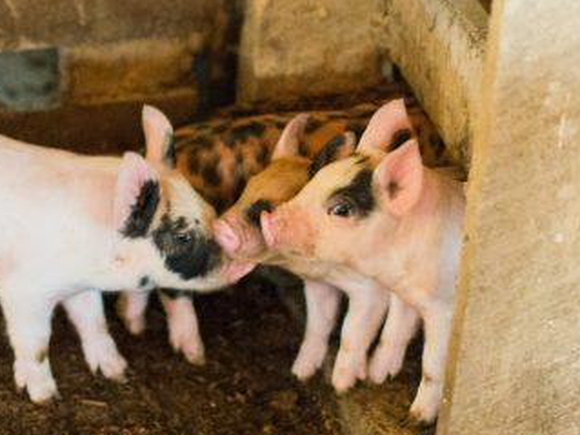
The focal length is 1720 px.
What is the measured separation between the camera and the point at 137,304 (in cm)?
451

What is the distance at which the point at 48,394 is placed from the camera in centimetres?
420

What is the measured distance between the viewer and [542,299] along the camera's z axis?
10.5 feet

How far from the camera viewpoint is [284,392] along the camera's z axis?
14.1 feet

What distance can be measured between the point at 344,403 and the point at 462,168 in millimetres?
637

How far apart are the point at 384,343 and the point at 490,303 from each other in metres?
0.98

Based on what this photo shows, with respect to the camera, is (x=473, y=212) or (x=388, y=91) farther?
(x=388, y=91)

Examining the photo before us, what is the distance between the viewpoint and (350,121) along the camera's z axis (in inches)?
166

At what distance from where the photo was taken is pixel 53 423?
13.5 ft

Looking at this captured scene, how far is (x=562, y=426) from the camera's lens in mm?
3434

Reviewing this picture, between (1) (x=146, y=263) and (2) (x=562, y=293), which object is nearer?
(2) (x=562, y=293)

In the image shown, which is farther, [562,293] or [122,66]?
[122,66]

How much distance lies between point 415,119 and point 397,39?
34 cm

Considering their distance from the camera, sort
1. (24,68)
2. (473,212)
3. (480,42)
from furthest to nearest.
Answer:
1. (24,68)
2. (480,42)
3. (473,212)

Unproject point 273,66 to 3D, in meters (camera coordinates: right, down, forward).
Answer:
(-0.04, -0.40, 4.56)

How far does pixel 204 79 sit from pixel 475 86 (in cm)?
159

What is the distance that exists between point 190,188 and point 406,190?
1.87 ft

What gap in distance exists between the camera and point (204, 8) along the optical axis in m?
4.71

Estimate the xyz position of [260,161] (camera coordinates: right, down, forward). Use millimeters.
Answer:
(-71, -138, 4238)

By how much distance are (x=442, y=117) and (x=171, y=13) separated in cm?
96

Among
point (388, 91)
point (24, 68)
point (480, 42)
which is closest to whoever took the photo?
point (480, 42)

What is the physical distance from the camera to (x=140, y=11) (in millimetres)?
4603

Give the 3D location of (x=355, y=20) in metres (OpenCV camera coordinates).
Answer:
(0.17, -0.51, 4.54)
